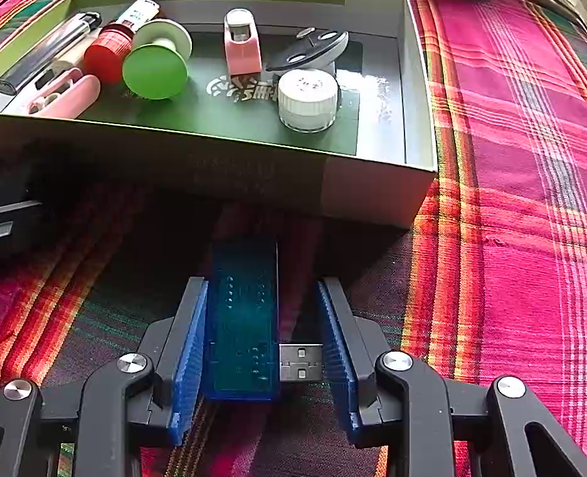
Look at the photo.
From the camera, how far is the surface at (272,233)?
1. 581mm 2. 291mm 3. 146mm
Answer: 3
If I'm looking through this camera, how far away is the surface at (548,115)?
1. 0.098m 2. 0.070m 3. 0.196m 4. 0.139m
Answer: 3
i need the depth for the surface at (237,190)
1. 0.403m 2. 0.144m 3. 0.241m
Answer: 2
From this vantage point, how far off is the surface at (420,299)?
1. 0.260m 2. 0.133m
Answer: 2
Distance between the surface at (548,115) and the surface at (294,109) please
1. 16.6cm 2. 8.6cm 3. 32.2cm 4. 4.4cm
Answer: 1
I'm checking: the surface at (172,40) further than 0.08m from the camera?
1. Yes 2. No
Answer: 1
